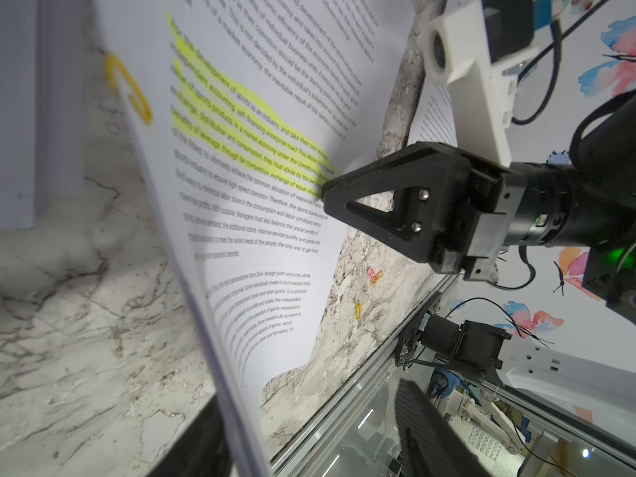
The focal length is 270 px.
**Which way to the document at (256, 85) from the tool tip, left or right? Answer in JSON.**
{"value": "left"}

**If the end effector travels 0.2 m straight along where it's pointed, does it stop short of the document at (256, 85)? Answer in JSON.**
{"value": false}

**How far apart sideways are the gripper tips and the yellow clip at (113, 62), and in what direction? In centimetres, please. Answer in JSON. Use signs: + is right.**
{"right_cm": -6.9}

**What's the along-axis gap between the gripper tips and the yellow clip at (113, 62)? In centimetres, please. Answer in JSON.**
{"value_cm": 4.7}

